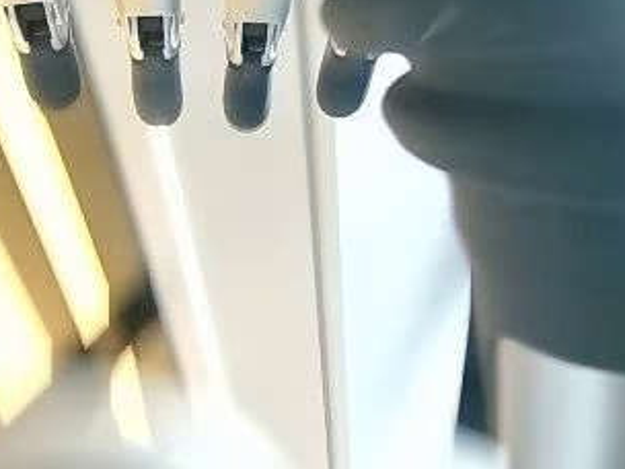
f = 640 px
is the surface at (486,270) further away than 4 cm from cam yes
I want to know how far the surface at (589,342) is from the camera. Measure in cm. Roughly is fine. Roughly 8 cm.
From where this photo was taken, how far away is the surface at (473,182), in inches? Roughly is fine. The camera is 3 in from the surface at (473,182).
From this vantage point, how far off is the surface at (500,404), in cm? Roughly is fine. That's 9 cm.
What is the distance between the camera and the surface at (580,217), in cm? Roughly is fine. 7 cm from the camera.
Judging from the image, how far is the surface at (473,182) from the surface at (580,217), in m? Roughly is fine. I get 0.01 m.
